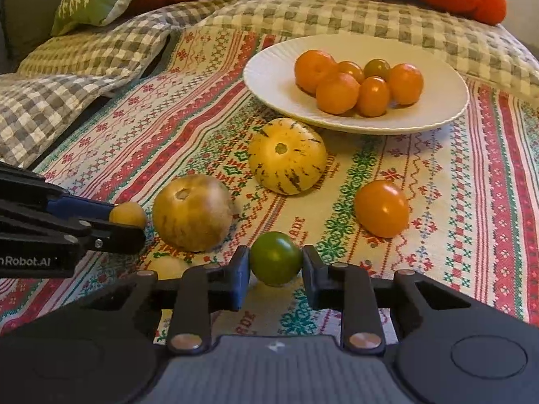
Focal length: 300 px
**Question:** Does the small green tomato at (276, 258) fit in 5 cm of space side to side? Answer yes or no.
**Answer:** yes

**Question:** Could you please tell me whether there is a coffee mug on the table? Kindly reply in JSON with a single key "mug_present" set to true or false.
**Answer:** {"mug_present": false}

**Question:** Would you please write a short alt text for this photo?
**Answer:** Robot gripper among colorful round produce on a patterned tablecloth

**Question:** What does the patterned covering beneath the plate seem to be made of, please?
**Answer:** It seems to be made of woven or printed fabric.

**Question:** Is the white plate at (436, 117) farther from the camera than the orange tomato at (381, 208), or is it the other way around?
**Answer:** white plate

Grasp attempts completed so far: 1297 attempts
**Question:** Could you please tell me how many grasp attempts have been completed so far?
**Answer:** 1297 attempts

